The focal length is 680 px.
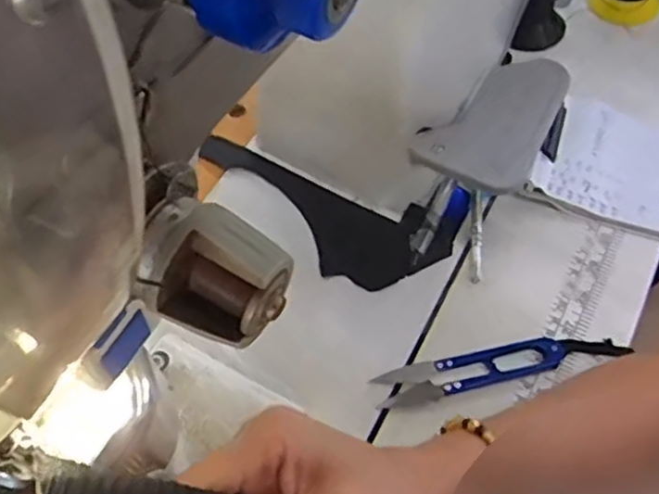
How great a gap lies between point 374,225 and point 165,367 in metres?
0.173

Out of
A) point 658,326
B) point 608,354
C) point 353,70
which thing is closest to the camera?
point 353,70

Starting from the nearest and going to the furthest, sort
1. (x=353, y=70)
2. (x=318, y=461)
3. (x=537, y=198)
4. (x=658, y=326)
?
(x=318, y=461) → (x=353, y=70) → (x=537, y=198) → (x=658, y=326)

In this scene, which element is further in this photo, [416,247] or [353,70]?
[416,247]

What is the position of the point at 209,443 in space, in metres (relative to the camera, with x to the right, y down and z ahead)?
(-0.069, 0.112, 0.400)

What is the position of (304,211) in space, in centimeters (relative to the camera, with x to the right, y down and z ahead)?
(-1.8, -2.6, 49.8)

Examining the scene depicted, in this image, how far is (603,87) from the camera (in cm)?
66.7

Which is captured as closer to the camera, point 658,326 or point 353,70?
point 353,70

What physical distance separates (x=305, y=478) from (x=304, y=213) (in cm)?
27.5

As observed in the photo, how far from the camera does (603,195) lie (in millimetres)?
496

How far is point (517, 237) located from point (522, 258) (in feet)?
0.061

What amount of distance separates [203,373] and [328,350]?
0.079 m

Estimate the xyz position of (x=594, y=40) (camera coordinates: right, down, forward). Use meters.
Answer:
(0.257, -0.201, 0.648)

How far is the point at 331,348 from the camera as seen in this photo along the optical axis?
0.443 metres

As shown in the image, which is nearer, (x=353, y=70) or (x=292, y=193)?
(x=353, y=70)

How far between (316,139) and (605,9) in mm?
351

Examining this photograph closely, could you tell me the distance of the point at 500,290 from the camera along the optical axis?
0.466 meters

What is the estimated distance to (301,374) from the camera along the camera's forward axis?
43.6 cm

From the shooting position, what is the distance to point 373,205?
504mm

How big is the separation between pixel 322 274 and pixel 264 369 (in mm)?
78

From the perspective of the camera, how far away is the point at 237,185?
0.502 metres

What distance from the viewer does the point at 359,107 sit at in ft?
1.374

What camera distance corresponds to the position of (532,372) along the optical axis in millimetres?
431
